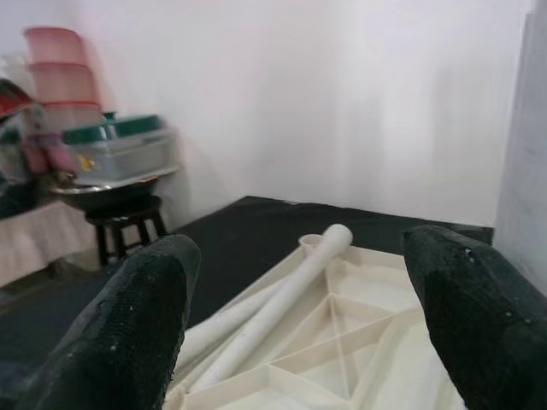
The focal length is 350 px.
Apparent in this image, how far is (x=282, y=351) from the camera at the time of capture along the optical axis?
438 mm

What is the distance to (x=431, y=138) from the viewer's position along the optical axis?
79.9cm

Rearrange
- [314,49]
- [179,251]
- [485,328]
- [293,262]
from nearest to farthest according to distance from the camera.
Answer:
[485,328]
[179,251]
[293,262]
[314,49]

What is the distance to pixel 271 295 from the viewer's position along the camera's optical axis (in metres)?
0.52

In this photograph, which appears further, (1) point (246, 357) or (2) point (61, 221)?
(2) point (61, 221)

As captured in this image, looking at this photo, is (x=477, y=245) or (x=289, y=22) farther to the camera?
(x=289, y=22)

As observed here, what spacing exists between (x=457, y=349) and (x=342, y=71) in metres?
0.86

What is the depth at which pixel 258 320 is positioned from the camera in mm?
468

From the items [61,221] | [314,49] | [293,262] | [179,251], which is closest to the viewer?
[179,251]

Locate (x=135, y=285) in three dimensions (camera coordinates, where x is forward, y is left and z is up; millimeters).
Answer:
(69, 29, -16)

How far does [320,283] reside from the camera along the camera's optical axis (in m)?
0.58

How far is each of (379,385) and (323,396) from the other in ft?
0.22

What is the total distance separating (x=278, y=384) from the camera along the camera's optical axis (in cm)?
40.1

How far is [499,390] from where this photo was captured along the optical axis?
0.202 ft

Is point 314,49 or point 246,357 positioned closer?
point 246,357

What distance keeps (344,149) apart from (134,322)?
2.899ft

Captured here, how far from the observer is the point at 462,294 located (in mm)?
71

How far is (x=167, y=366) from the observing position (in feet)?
0.24

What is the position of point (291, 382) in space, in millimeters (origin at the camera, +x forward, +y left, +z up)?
(397, -14, -202)

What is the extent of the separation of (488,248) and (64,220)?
1.43 meters

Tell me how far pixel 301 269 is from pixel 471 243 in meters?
0.49

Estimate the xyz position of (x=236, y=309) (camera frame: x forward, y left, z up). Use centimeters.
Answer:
(48.3, 5.8, -14.4)

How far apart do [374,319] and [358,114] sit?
0.54m
